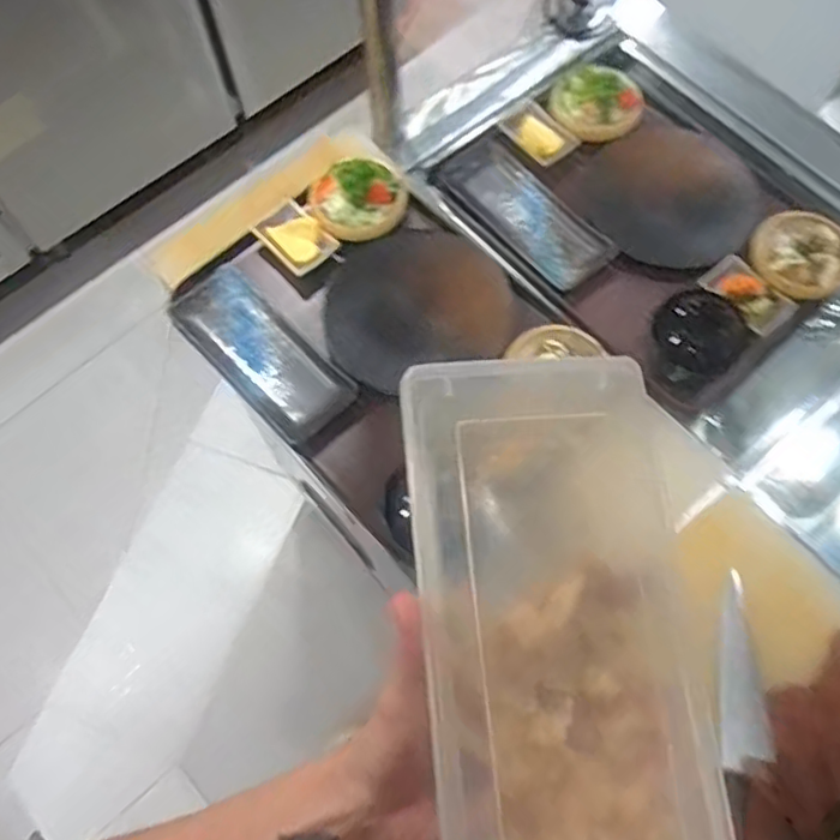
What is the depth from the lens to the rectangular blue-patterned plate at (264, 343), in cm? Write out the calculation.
Opposite edges: (192, 288), (328, 424)
Physical size across the view ≈ 20.0 cm
Size in the image = √((328 - 192)² + (424 - 288)²) = 192 px
Focal length ≈ 730 px
Distance = focal length × physical size / size in the image = 730 × 20.0 / 192 = 76.0 cm
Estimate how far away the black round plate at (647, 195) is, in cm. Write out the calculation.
Opposite edges: (611, 142), (736, 252)
Physical size across the view ≈ 19.2 cm
Size in the image = √((736 - 611)² + (252 - 142)²) = 167 px
Distance = focal length × physical size / size in the image = 730 × 19.2 / 167 = 83.9 cm
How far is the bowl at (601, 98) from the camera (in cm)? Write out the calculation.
Opposite edges: (547, 103), (644, 103)
Physical size across the view ≈ 11.9 cm
Size in the image = 644 - 547 = 97 px
Distance = focal length × physical size / size in the image = 730 × 11.9 / 97 = 89.6 cm
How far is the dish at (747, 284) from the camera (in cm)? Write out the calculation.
Opposite edges: (714, 266), (783, 324)
Physical size across the view ≈ 9.8 cm
Size in the image = √((783 - 714)² + (324 - 266)²) = 90 px
Distance = focal length × physical size / size in the image = 730 × 9.8 / 90 = 79.5 cm
